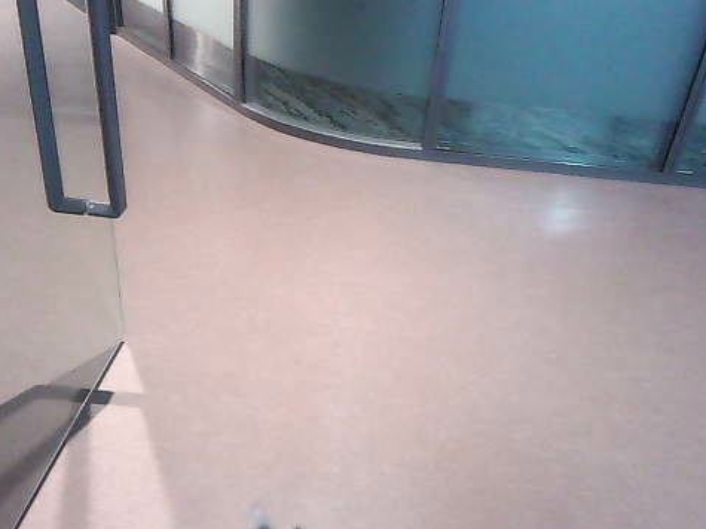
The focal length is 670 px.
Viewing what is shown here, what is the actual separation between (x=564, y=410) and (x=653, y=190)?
1.53 meters

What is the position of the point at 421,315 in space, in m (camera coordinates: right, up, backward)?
(0.173, -0.130, -1.704)

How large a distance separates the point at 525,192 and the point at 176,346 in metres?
1.51

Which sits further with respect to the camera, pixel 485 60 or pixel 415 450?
pixel 485 60

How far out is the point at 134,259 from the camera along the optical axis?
1834 mm

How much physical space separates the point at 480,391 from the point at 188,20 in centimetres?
248.9

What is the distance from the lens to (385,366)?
4.934 ft

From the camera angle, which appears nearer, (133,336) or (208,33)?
(133,336)

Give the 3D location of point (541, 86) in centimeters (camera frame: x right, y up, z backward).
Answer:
(71.6, 67.4, -260.7)

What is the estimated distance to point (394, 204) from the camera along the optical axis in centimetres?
230.2

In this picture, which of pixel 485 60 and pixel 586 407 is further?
pixel 485 60

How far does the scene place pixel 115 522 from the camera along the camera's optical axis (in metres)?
1.07

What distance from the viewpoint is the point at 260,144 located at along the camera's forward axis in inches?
106.29

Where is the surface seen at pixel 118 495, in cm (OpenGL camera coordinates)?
(-39.5, -38.9, -112.2)

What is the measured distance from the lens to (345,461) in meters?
1.23

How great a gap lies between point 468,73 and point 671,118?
791 millimetres

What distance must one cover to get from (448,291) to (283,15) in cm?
147.2

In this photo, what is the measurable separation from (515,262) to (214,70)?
183.4 cm

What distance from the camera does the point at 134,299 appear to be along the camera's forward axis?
1.66 metres

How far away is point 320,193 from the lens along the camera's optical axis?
2321 mm

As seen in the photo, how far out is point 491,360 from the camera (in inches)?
61.31
